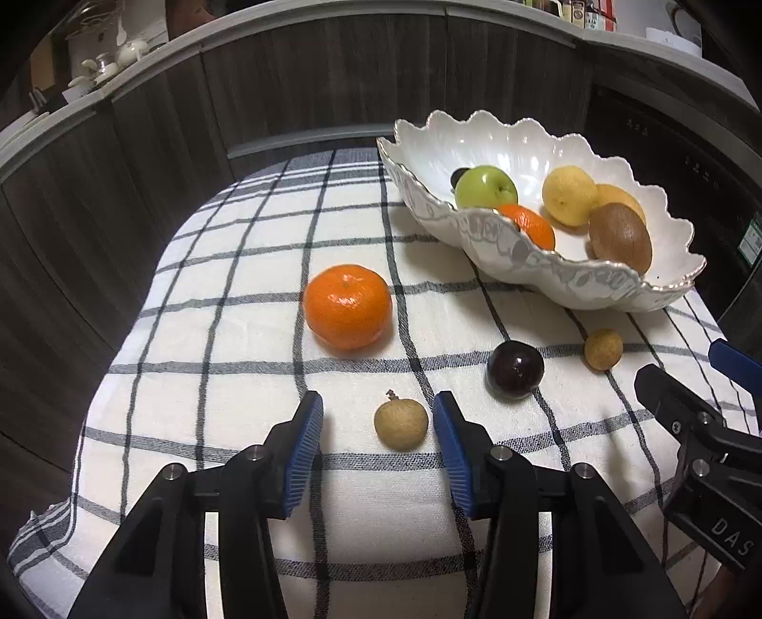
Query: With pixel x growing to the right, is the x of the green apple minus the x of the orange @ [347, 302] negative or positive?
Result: positive
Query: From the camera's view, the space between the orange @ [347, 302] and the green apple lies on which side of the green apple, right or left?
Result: left
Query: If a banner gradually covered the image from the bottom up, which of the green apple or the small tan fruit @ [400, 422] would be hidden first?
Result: the small tan fruit
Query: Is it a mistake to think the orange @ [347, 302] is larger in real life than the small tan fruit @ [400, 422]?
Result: no
